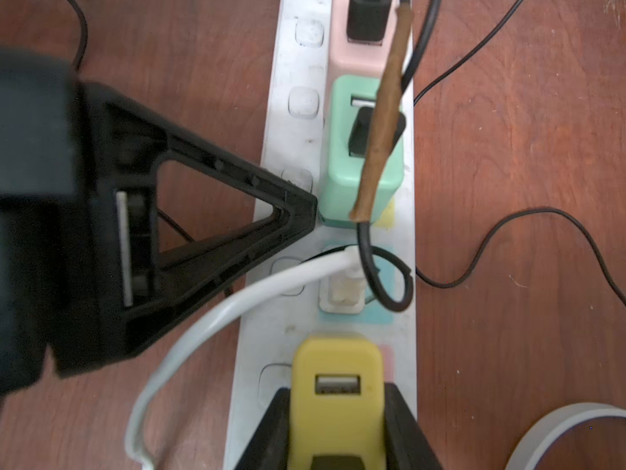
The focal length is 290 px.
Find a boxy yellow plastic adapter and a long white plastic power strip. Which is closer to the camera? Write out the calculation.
Boxy yellow plastic adapter: pixel (336, 398), depth ≈ 7.8 cm
Long white plastic power strip: pixel (279, 323), depth ≈ 14.8 cm
Compare the depths: 7.8 < 14.8
Closer to the camera: boxy yellow plastic adapter
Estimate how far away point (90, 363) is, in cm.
7.1
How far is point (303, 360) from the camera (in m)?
0.080
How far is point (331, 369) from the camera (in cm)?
8.0
